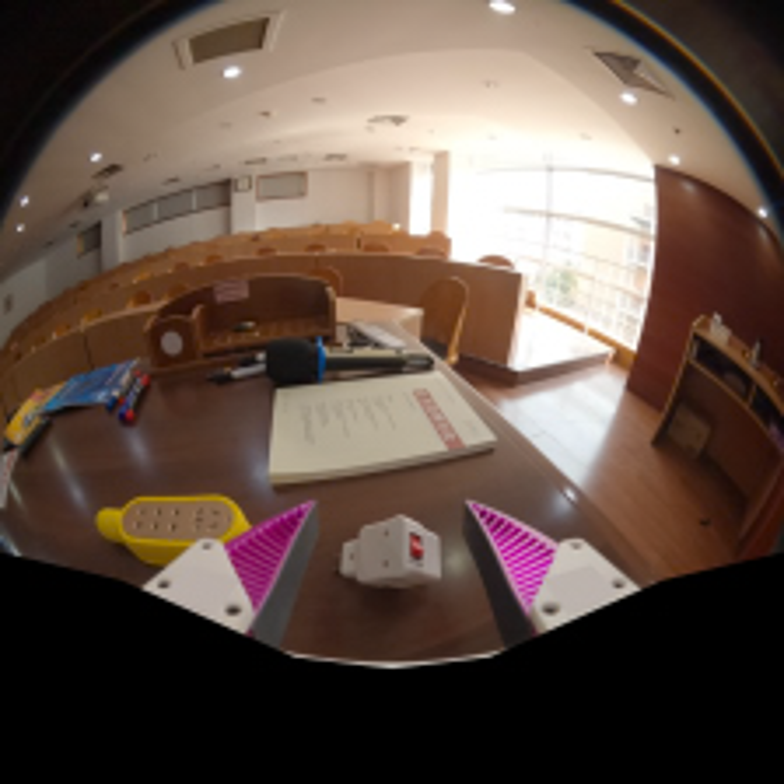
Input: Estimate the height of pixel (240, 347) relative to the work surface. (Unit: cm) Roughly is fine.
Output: 2cm
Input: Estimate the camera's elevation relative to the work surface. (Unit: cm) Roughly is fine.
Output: 23cm
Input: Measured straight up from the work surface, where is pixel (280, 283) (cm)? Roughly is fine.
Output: 12cm
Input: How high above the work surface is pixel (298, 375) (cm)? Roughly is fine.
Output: 2cm
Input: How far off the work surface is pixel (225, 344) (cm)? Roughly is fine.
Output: 3cm
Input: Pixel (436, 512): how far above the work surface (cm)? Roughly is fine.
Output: 0cm
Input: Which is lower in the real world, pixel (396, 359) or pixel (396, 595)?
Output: pixel (396, 595)
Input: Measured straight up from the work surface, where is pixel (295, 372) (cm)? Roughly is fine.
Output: 3cm
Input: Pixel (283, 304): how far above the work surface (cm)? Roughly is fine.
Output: 7cm
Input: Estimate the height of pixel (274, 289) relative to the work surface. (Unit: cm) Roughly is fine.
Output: 11cm
